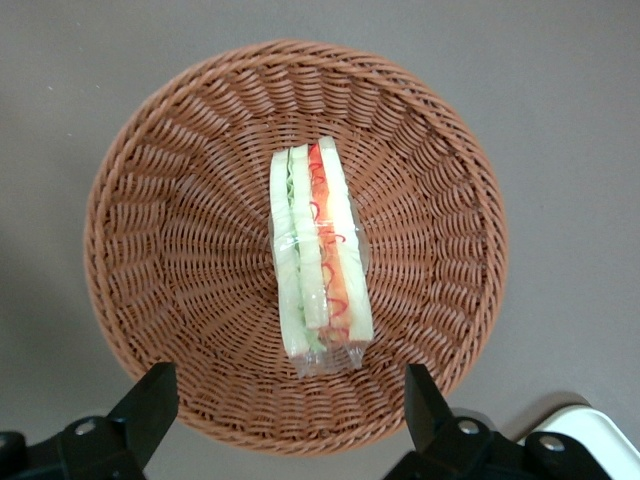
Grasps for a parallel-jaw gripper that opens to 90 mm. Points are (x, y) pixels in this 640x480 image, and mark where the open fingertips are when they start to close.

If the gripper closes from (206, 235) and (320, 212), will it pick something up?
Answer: No

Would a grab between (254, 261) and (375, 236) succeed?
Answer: Yes

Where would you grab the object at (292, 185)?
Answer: [[257, 266], [377, 248]]

